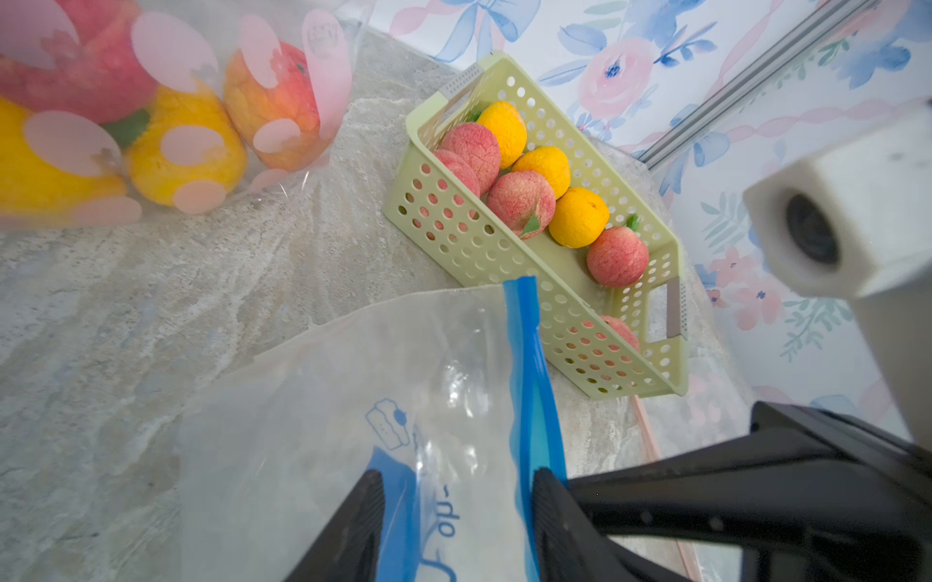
To bring the green basket at x=432, y=207 to the bag at x=170, y=104, is the motion to the right or to the left in the image?
A: left B: right
Answer:
A
Does moving the green basket at x=432, y=207 to where the bag at x=170, y=104 is mean moving it farther from the camera or closer to the camera?
A: closer B: farther
Answer:
A
